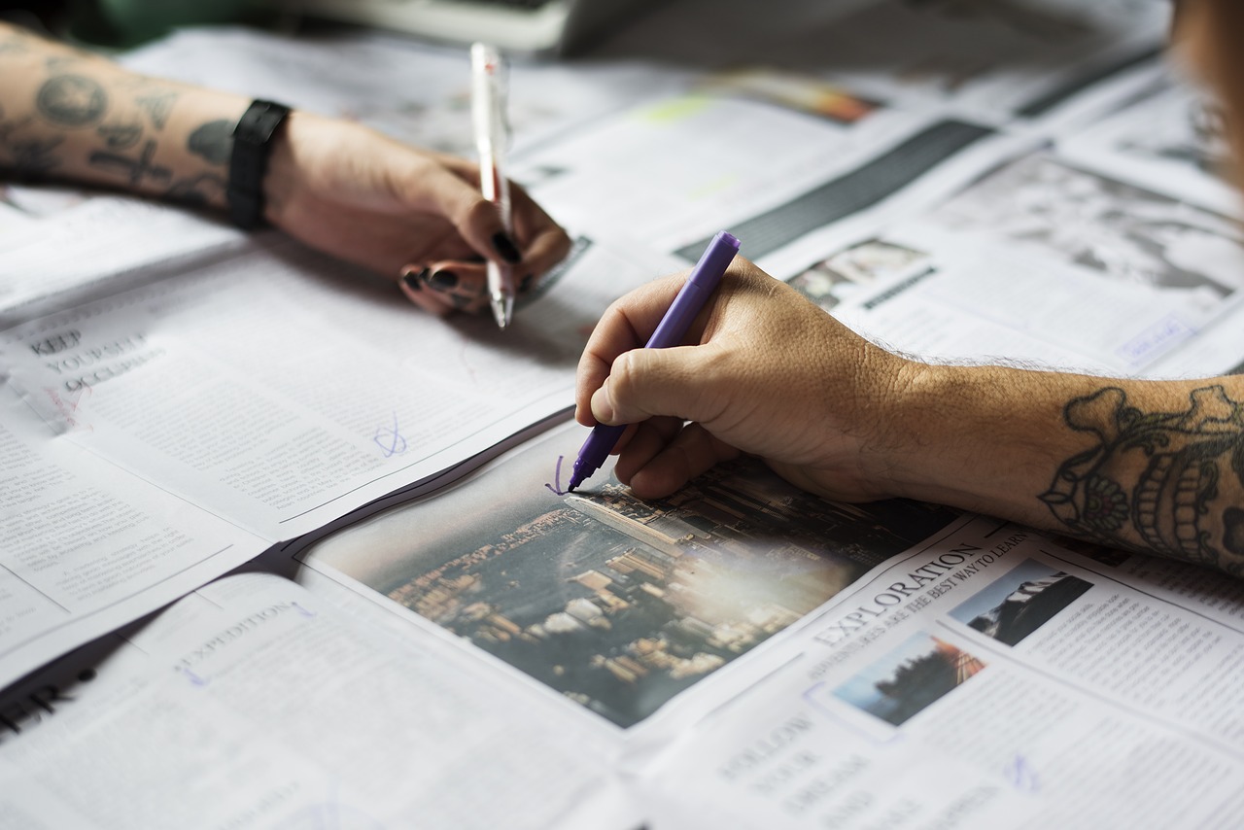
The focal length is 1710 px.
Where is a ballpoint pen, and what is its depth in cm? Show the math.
Location: (493, 163)
Opposite edges: (485, 44), (502, 328)
Size in the image = sqrt((502 - 485)**2 + (328 - 44)**2) = 285 px
Physical size ~ 13.5 cm
Distance = focal length * physical size / size in the image = 1710 * 13.5 / 285 = 81.0 cm
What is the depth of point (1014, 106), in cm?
99.8
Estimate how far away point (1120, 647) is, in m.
0.606
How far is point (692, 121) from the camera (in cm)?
98.6
